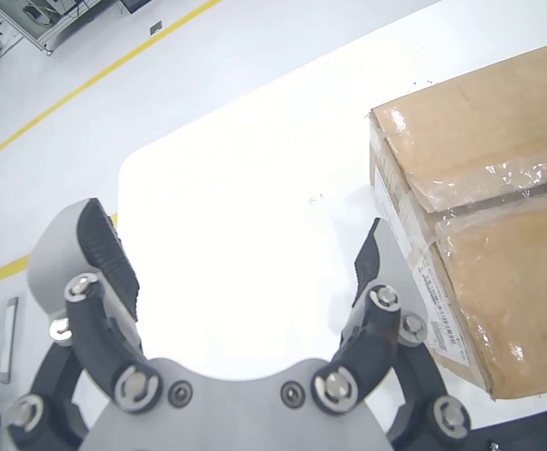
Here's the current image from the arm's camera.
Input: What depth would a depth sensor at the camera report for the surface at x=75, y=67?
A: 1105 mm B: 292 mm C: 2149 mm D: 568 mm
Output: C
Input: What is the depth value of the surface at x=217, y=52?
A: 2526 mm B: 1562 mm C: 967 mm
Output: B
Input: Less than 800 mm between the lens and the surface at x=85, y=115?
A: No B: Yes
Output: A
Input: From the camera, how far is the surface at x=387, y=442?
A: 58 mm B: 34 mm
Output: A
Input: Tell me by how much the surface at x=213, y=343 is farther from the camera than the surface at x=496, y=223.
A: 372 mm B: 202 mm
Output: B
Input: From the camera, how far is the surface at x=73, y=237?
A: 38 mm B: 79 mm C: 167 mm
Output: B
